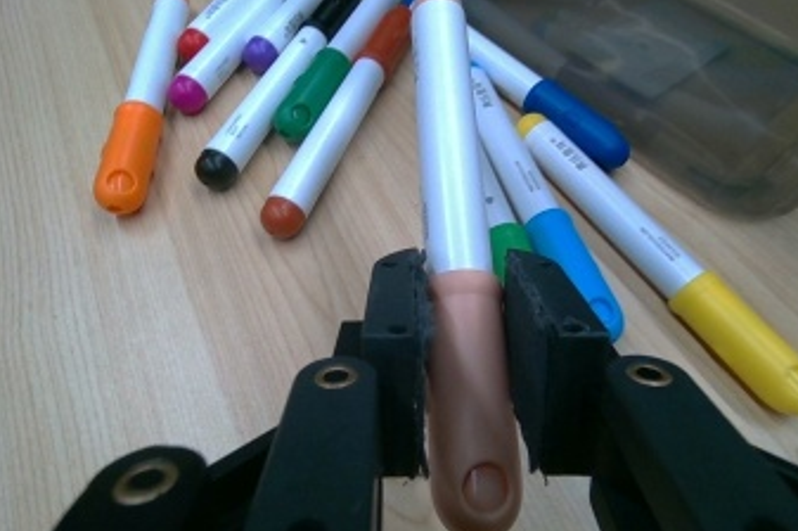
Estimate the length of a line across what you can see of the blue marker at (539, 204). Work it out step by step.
Physical size ~ 1.4 cm
Edge pixels: (520, 216), (555, 196)
Size in pixels = sqrt((555 - 520)**2 + (216 - 196)**2) = 40 px
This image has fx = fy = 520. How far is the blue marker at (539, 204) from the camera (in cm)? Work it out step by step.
Depth = focal length * physical size / size in pixels = 520 * 1.4 / 40 = 18.2 cm
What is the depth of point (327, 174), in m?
0.191
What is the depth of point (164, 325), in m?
0.164
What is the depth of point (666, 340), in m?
0.167
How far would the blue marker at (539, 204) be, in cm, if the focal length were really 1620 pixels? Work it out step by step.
Depth = focal length * physical size / size in pixels = 1620 * 1.4 / 40 = 56.7 cm
